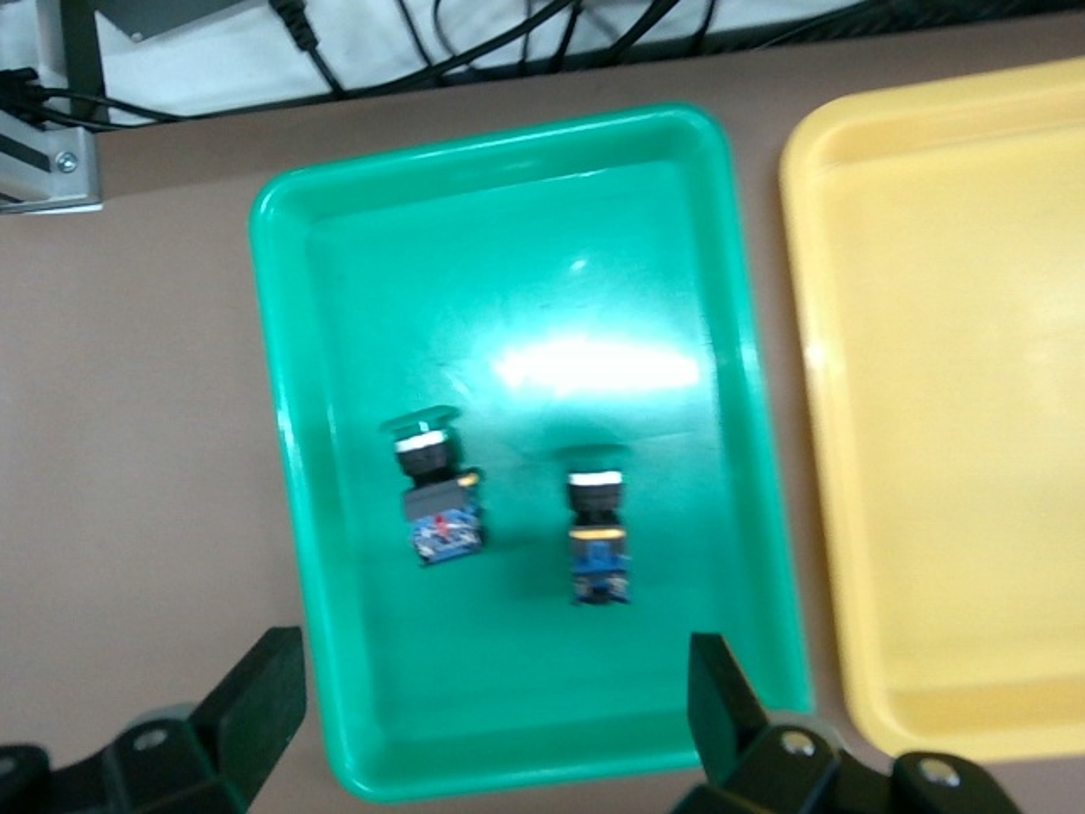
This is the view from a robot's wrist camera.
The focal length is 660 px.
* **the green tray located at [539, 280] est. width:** 25 cm
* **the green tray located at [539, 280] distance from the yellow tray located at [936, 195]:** 21 cm
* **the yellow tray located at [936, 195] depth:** 34 cm
